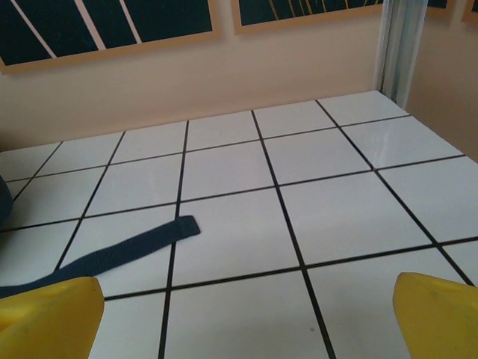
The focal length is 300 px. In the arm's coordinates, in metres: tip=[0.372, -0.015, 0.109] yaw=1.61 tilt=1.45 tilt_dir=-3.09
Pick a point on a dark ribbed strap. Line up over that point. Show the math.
Dark ribbed strap: pixel (137, 247)
Where the gripper would land: below the image
Gap right in the image: about -0.103 m
Gap up in the image: about 0.123 m
Image right, in the arm's axes = (cos(yaw), sin(yaw)) = (cos(1.61), sin(1.61)) = (-0.039, 0.999)
Image up, in the arm's axes = (-sin(yaw), cos(yaw)) = (-0.999, -0.039)
Move = gap right * image right + gap up * image up = -0.103 * (-0.039, 0.999) + 0.123 * (-0.999, -0.039) = (-0.119, -0.108) m
Goal = tip + move = (0.372, -0.015) + (-0.119, -0.108) = (0.253, -0.123) m
Distance to move = sqrt((-0.119)^2 + (-0.108)^2) = 0.161 m
Lined up already (within 0.02 m)? 0.161 >= 0.02, so no
